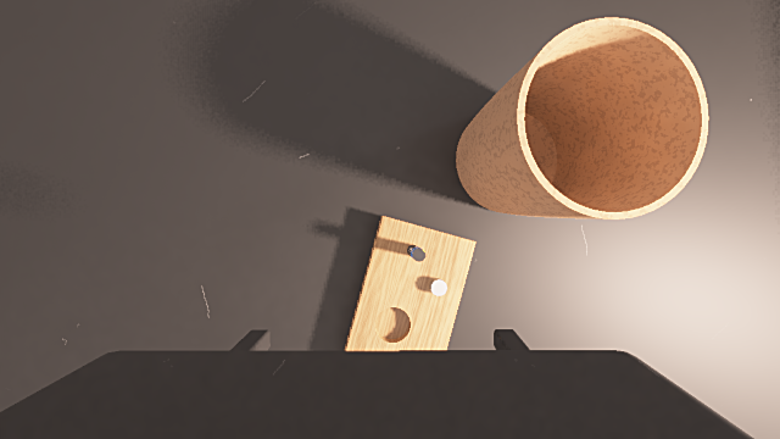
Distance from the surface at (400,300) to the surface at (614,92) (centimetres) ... 22.7
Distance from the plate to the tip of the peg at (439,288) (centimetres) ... 0.9
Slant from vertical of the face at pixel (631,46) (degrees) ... 0
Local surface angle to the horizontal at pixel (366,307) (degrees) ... 1
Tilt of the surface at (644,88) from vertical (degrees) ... 0
